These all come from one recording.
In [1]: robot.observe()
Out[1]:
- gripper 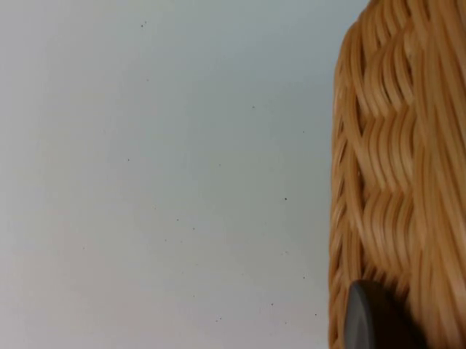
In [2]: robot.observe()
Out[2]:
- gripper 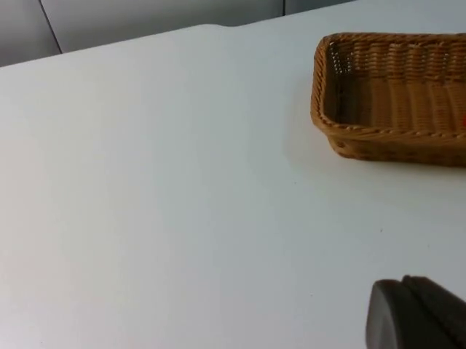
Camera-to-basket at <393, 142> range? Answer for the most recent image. ~0.463 m.
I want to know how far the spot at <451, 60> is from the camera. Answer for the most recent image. ~0.578 m.
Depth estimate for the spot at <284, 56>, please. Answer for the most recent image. ~0.678 m.
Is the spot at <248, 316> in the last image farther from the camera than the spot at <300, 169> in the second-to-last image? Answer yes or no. Yes.
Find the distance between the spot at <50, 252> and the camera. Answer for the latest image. ~0.470 m.
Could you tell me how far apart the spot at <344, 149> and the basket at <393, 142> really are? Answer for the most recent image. ~0.062 m.
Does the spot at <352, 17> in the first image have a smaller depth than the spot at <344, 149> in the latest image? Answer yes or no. Yes.
